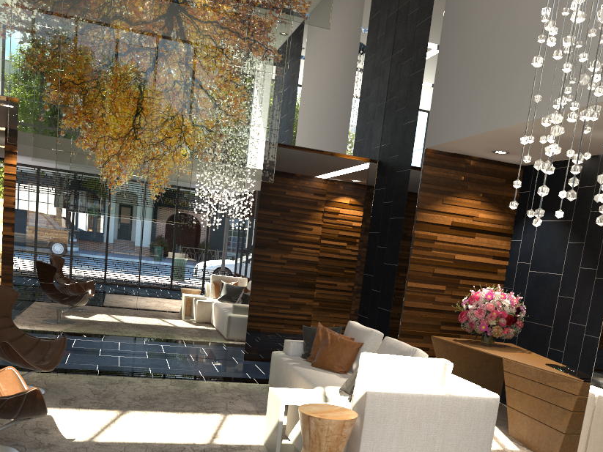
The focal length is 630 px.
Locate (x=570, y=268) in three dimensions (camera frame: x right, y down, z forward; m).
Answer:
(2.80, 0.43, 6.57)

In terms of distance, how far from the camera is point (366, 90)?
8.66 metres

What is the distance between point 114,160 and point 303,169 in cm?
428

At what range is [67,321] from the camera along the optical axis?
7623 millimetres

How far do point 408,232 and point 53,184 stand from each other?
13.6ft

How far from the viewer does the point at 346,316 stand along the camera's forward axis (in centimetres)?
1167

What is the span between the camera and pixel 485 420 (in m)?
4.28

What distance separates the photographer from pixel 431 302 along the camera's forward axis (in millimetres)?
7414

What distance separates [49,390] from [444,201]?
4668 millimetres

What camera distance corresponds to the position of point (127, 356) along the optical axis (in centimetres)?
764

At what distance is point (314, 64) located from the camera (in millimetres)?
8471

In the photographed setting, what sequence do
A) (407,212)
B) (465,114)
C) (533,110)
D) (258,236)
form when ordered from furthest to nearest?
(258,236)
(407,212)
(465,114)
(533,110)

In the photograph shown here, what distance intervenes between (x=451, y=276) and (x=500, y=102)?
2.23 metres

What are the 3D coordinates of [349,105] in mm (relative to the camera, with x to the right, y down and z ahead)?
(613, -1498, 8591)

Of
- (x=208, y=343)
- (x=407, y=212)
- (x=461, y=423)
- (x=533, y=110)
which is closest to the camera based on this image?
(x=461, y=423)

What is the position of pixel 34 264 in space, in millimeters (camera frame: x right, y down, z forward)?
(-3128, 455, 7545)

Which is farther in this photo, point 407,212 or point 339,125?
point 339,125

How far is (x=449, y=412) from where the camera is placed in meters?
4.21

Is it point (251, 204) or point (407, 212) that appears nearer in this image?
point (407, 212)

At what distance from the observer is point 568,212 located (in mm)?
6784

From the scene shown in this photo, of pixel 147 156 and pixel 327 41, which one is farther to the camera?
pixel 327 41

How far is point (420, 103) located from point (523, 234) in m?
1.92

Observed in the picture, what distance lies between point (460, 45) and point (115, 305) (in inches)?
191
